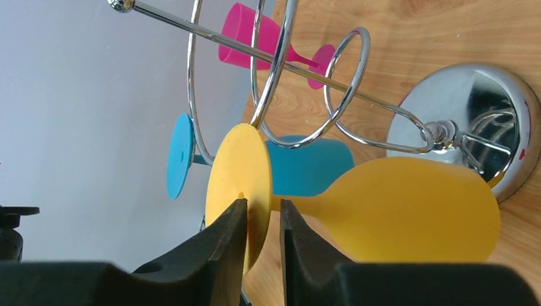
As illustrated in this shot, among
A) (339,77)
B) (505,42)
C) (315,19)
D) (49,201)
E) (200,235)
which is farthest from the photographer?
(49,201)

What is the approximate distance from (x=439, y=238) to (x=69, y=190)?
31.59 inches

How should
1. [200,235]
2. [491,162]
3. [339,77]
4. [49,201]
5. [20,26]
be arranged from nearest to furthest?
[200,235] < [491,162] < [339,77] < [20,26] < [49,201]

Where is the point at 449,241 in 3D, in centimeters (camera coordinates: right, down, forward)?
(10.1, 5.0, 17.9)

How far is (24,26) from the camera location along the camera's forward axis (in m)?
0.637

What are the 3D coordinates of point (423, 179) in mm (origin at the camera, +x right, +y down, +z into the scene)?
(91, 16, 191)

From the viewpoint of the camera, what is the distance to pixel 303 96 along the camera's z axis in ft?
1.892

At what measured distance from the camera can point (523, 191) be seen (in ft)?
0.842

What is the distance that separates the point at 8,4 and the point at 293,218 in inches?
30.18

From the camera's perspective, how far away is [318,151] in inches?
12.49

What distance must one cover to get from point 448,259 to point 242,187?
12.5 cm

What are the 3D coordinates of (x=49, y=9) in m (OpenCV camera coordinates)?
(-0.429, -0.278, 0.644)

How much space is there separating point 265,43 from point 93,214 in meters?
0.616

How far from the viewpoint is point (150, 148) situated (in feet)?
2.626

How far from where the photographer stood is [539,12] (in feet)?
0.896

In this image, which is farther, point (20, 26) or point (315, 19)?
point (20, 26)

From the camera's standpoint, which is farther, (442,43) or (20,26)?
(20,26)

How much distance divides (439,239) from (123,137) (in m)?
0.739

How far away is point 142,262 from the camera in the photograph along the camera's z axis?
0.881m

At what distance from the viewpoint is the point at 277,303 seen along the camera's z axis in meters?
0.527

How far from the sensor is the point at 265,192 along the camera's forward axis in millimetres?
134

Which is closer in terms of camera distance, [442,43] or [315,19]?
[442,43]

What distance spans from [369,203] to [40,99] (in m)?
0.743
